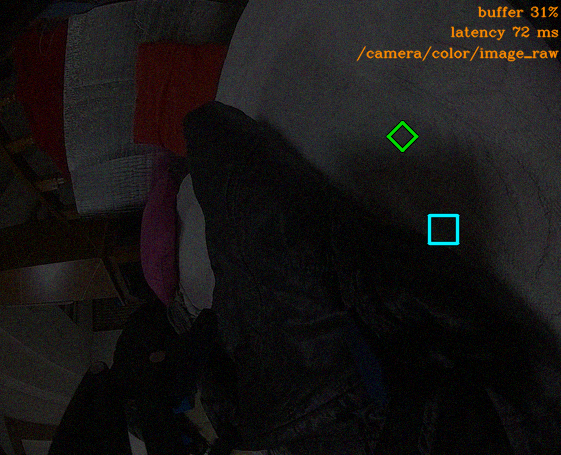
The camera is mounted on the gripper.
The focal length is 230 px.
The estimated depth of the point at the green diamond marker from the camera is 4.0 inches.
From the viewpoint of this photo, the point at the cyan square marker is 3.4 inches away.
